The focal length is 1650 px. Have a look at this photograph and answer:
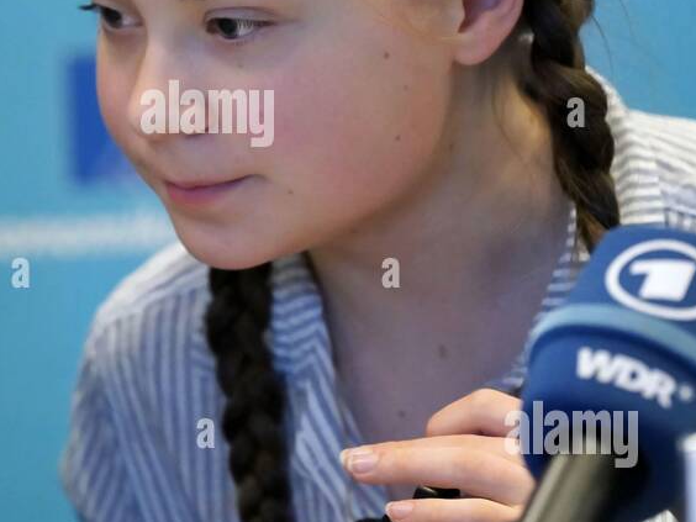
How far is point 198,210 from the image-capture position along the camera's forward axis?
3.39ft

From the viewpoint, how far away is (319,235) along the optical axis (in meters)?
1.05

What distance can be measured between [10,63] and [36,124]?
1.7 inches

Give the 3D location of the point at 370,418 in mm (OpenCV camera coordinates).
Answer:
(15, 105, 1118)

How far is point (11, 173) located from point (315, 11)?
0.25 meters

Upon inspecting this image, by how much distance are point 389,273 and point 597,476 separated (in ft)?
1.21

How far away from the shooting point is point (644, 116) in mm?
1098

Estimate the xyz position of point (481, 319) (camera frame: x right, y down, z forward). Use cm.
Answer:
(9, 4, 110)

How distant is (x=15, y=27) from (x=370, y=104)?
25 cm

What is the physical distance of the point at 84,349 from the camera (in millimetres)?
1115

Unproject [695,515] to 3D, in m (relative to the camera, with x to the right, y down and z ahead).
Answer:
(0.17, 0.12, 0.83)

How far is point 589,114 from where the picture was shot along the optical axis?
1075mm

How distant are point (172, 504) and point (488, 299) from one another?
0.86ft

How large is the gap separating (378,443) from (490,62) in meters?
0.25

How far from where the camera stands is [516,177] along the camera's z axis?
1.08 meters

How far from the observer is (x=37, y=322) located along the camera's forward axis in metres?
1.10

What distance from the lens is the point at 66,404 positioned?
112cm

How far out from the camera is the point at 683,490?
2.69 feet
